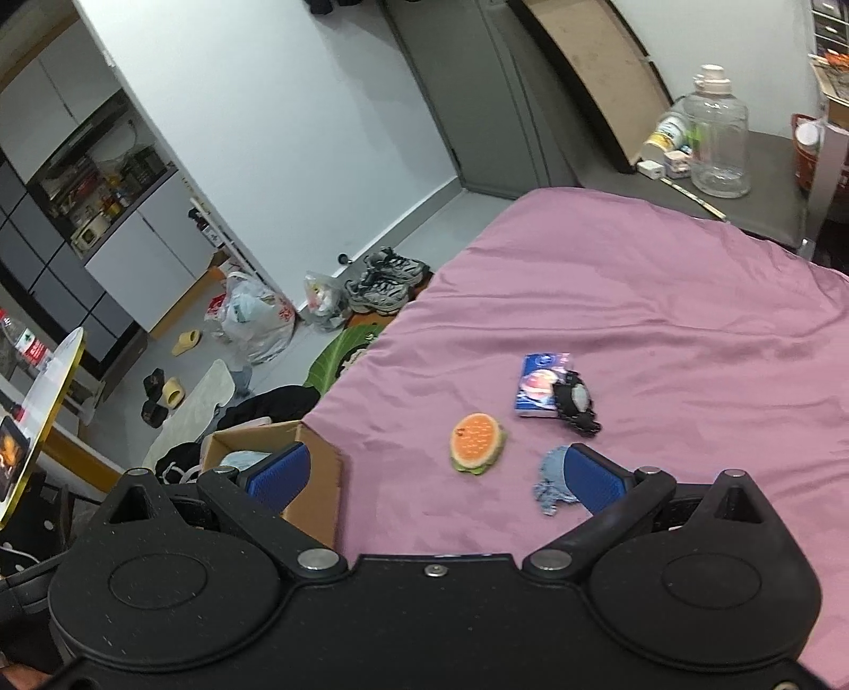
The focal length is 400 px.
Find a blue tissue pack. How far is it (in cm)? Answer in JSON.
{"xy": [539, 390], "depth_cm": 39.5}
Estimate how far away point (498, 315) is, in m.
0.491
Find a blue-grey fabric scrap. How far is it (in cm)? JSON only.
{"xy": [552, 481], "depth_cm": 33.3}
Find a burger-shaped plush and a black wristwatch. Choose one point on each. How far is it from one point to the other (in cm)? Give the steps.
Burger-shaped plush: at (476, 443), depth ≈ 38.0 cm
Black wristwatch: at (574, 402), depth ≈ 35.8 cm
Difference across the image ≈ 10.1 cm
Depth difference = 38.0 − 35.8 = 2.2 cm
Distance = √(difference across the image² + depth difference²) = √(10.1² + 2.2²) = 10.3 cm
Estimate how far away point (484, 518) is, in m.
0.355
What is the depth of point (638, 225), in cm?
48.2
